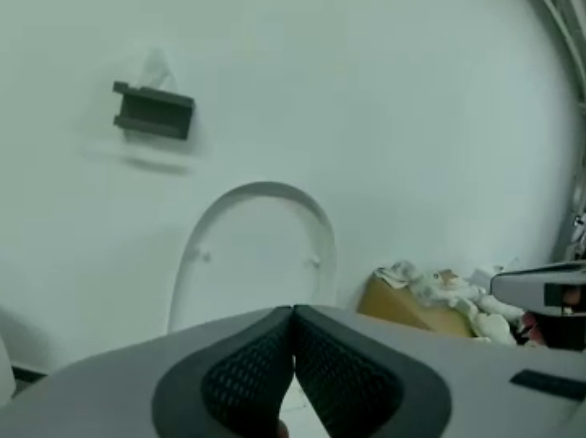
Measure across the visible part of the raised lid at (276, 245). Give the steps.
Physical size: about 33.1 cm
Opposite edges: (180, 262), (334, 235)
Size in pixels = sqrt((334 - 180)^2 + (262 - 235)^2) = 156 px
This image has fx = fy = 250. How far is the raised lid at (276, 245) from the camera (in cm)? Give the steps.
Depth = focal length * physical size / size in pixels = 250 * 33.1 / 156 = 53.0 cm
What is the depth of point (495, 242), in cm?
120.5
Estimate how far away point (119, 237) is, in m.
0.56
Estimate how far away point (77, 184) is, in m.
0.49
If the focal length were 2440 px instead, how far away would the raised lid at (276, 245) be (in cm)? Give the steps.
Depth = focal length * physical size / size in pixels = 2440 * 33.1 / 156 = 517.7 cm
